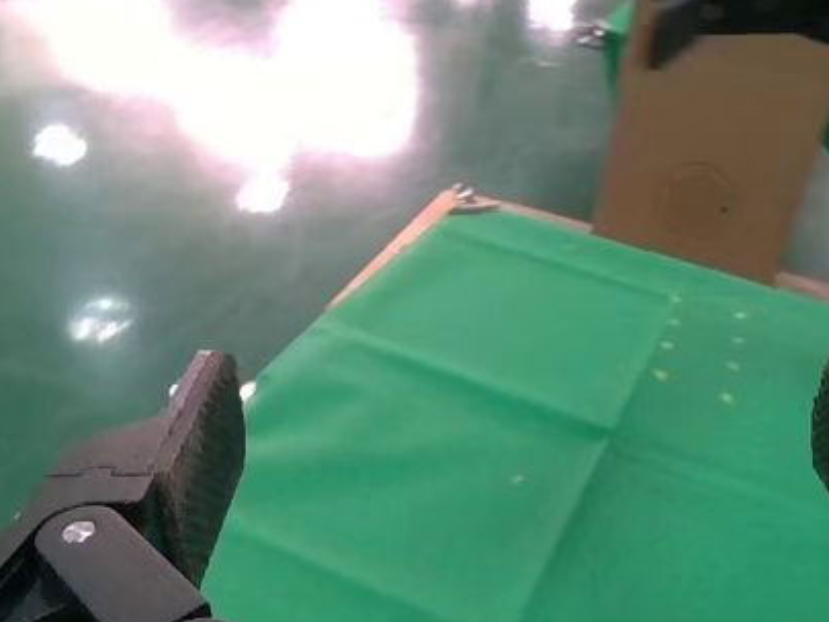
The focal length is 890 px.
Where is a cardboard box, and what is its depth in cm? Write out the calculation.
Pixel: (719, 115)
Endpoints: (619, 86), (820, 141)
Size in pixels = √((820 − 619)² + (141 − 86)²) = 208 px
Actual size ≈ 39.2 cm
Depth = focal length × actual size / size in pixels = 890 × 39.2 / 208 = 167.7 cm
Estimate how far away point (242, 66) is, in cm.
325.8
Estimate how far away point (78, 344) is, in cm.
192.9
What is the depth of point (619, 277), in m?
1.07
